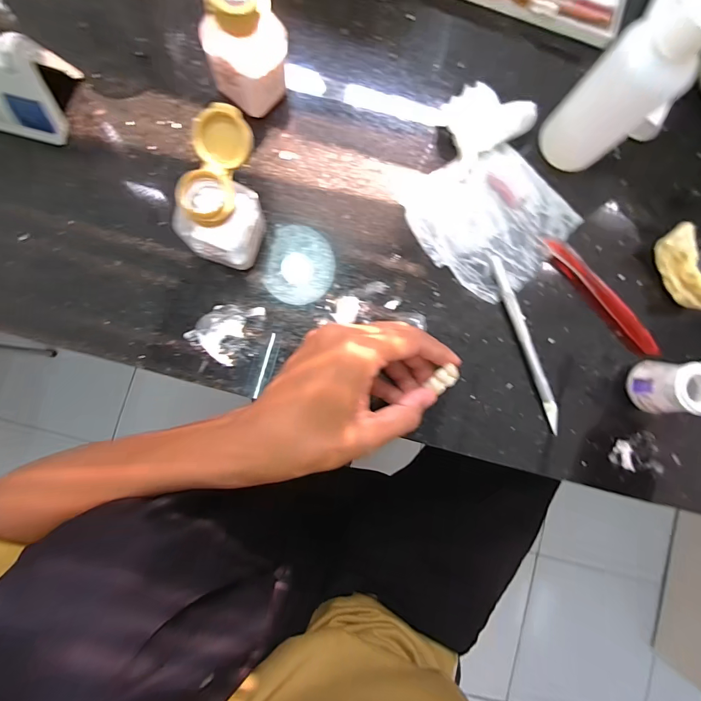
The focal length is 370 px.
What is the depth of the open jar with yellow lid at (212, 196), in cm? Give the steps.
Opposite edges: (229, 104), (212, 262)
Actual size across the view ≈ 10.0 cm
Size in the image = √((229 - 212)² + (262 - 104)²) = 159 px
Depth = focal length × actual size / size in the image = 370 × 10.0 / 159 = 23.3 cm
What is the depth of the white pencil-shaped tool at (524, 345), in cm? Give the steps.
Opposite edges: (493, 255), (557, 426)
Actual size across the view ≈ 13.9 cm
Size in the image = √((557 - 493)² + (426 - 255)²) = 183 px
Depth = focal length × actual size / size in the image = 370 × 13.9 / 183 = 28.1 cm
